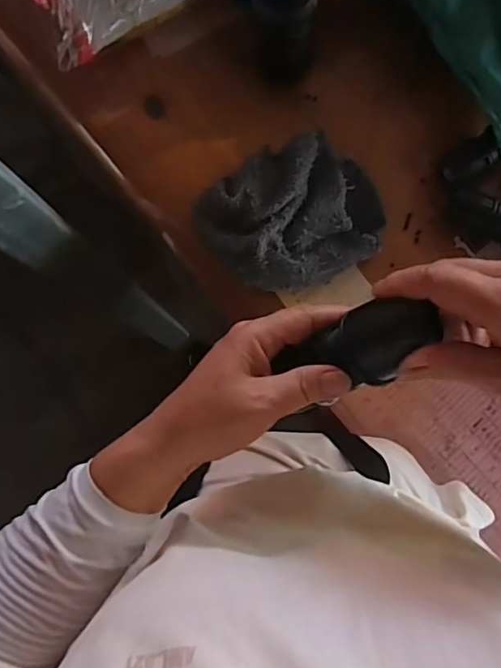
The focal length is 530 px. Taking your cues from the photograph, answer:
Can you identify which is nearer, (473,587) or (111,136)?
(473,587)

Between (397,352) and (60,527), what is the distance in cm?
21.4

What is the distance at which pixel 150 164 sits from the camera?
0.603 m

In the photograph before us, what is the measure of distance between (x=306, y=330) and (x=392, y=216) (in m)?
0.324

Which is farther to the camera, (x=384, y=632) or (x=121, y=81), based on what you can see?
(x=121, y=81)

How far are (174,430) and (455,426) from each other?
1.189ft

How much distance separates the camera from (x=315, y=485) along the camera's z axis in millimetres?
349

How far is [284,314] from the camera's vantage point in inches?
12.49

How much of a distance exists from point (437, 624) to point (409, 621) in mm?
13

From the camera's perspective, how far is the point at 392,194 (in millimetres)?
584

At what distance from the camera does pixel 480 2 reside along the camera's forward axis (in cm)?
52.3

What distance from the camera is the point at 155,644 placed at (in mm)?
244

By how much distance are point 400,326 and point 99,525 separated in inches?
8.00

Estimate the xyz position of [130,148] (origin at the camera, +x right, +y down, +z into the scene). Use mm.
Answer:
(-138, -215, 604)

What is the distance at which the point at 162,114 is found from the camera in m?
0.615

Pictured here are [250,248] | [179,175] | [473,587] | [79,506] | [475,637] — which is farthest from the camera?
[179,175]

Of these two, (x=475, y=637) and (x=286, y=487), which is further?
(x=286, y=487)

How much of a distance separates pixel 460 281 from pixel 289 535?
180 mm

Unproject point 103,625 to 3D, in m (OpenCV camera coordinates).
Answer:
(-0.068, 0.136, 0.268)

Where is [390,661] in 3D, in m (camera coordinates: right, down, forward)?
(0.061, 0.139, 0.236)

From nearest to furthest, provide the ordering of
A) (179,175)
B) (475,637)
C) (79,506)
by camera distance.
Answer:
1. (475,637)
2. (79,506)
3. (179,175)

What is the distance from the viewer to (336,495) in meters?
0.339

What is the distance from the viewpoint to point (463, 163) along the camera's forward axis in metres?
0.551
